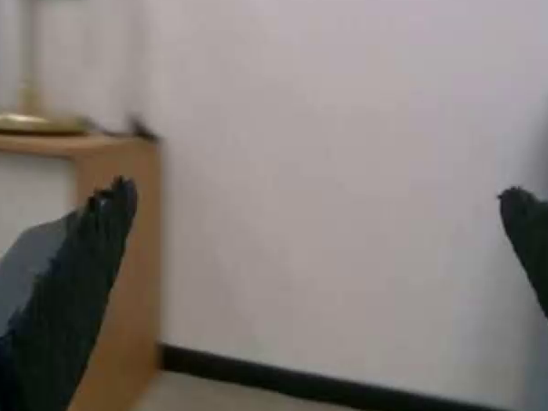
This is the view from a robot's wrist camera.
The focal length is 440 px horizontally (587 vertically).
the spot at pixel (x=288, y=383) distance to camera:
41.6 inches.
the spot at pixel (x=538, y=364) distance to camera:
32.0 inches.
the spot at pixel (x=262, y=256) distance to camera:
41.1 inches.
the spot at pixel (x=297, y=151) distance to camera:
39.2 inches.
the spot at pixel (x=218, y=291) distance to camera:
42.5 inches.
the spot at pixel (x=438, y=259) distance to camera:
37.5 inches.
